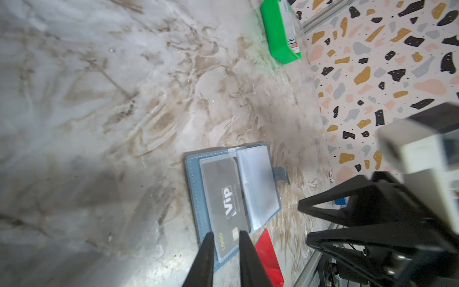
[INFO] fingers to the black VIP credit card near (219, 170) forward along the approach axis: 78 millimetres
[INFO] the green tray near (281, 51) left/right of gripper: Right
[INFO] left/right shift for the black VIP credit card: 8 millimetres to the left
[INFO] the green tray up/down from approach axis (gripper frame): 108 millimetres up
[INFO] forward distance from the fingertips along the gripper's axis to the green tray: 337 millimetres
